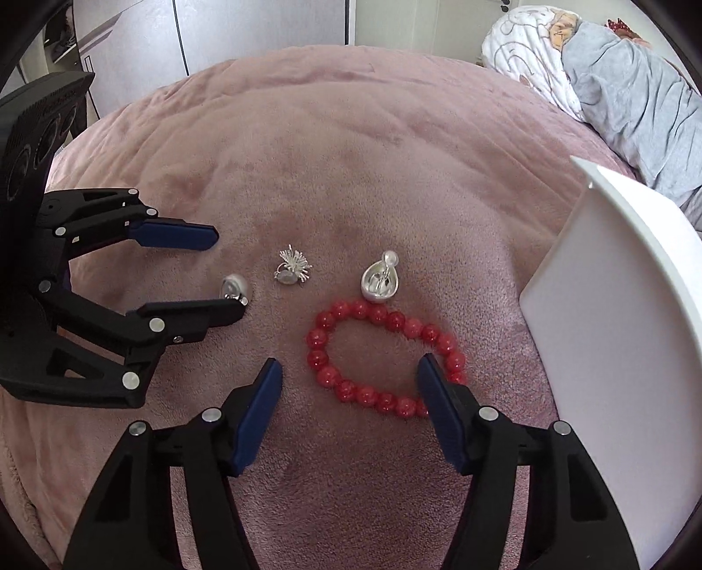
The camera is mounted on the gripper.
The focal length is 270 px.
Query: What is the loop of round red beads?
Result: A beaded bracelet.
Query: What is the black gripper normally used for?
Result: It is used to grasp and pick up objects.
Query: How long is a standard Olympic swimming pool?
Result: 50 metres.
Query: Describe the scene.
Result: A few small pieces of jewelry, including a red beaded bracelet and some silver pieces, lie on a soft pinkish blanket. Black gripper jaws with blue pads reach in from the left and the bottom. A white panel stands at the right, with rumpled bedding and pale cabinets or doors in the background.
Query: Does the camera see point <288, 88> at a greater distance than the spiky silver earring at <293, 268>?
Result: yes
